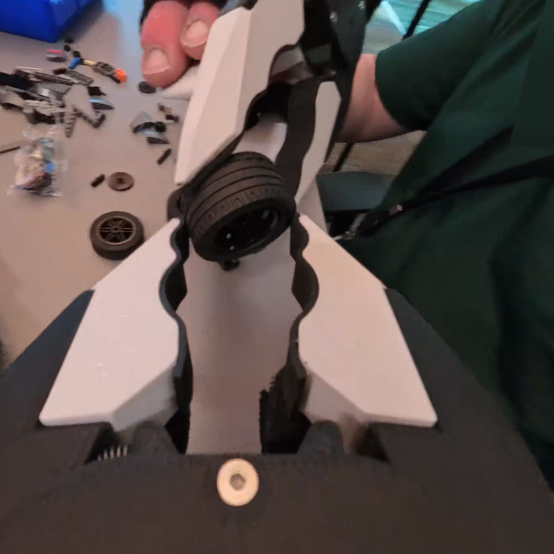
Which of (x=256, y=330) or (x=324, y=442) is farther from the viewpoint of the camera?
(x=256, y=330)

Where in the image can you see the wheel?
(238, 218)

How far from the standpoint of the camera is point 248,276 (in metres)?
0.286

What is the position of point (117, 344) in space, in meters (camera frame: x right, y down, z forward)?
(-0.037, 0.015, 0.073)

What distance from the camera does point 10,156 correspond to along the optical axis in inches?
11.06

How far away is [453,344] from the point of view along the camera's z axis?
0.336m

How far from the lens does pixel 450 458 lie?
0.062 metres

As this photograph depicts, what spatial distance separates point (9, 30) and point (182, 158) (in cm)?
48.5

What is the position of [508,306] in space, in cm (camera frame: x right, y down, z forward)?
(18.5, 2.2, 29.7)

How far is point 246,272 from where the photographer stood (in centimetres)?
28.8

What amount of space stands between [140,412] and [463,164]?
34.3cm

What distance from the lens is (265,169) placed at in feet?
0.383

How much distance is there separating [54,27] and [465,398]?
1.793 feet

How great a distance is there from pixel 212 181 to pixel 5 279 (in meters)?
0.216

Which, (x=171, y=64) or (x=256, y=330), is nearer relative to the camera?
(x=171, y=64)

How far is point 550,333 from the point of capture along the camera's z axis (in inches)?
10.83

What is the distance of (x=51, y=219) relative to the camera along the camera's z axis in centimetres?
26.1
